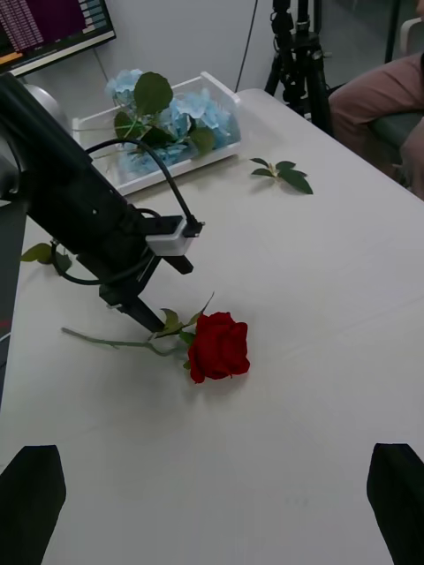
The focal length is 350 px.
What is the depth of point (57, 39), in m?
1.75
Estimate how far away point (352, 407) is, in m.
0.39
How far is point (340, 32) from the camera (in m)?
2.19
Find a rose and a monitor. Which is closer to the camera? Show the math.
Rose: at (216, 346), depth ≈ 41.7 cm
Monitor: at (26, 36), depth ≈ 166.7 cm
Compare the depths: 41.7 < 166.7
Answer: rose
